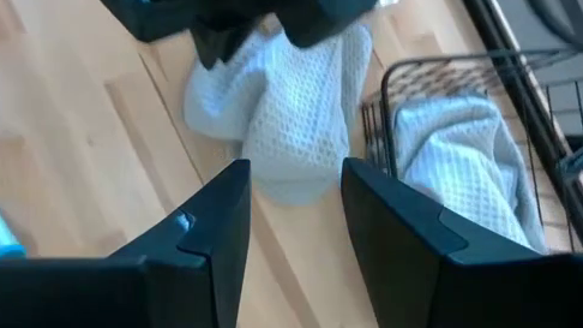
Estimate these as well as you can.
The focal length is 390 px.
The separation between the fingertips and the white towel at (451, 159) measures 30.0 centimeters.
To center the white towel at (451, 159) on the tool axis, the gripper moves 15.7 centimeters right and 11.2 centimeters down.
